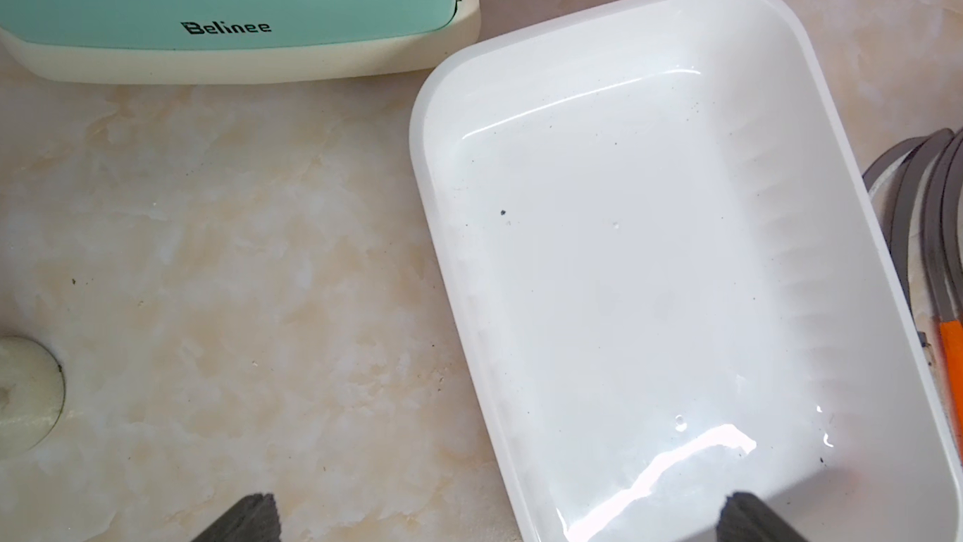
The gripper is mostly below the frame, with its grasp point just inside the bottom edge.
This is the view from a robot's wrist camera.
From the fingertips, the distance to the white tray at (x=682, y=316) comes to 26.8 centimetres.
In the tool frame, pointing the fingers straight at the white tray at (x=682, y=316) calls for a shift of 13.2 centimetres to the right and 9.6 centimetres down.
